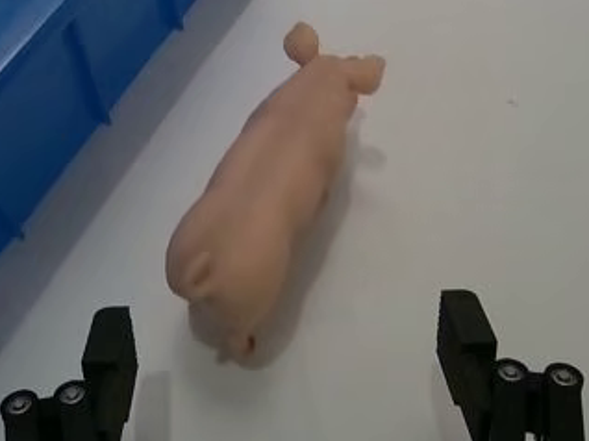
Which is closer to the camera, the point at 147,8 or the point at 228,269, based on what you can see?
the point at 228,269

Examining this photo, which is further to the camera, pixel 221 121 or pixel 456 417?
pixel 221 121

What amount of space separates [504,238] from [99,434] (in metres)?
0.14

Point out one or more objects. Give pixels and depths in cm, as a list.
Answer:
- smooth pale pink pig doll (271,180): 18.5 cm

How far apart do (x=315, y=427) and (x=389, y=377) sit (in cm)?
2.5

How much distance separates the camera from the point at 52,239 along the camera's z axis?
8.83 inches

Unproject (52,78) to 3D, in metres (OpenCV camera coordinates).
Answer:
(-0.068, -0.040, 0.199)

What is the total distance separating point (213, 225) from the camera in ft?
0.58

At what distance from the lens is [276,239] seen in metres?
0.18

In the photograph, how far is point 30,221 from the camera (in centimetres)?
22.6

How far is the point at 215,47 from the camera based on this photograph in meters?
0.26

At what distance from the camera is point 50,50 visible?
19.0 centimetres

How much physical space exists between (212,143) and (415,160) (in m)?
0.07

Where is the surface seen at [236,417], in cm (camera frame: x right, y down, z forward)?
(-1.6, 5.3, 20.5)

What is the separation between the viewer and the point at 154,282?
221 mm

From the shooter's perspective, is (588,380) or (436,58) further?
(436,58)

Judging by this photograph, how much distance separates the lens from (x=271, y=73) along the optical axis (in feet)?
0.84

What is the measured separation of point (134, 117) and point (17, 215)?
5.2 cm
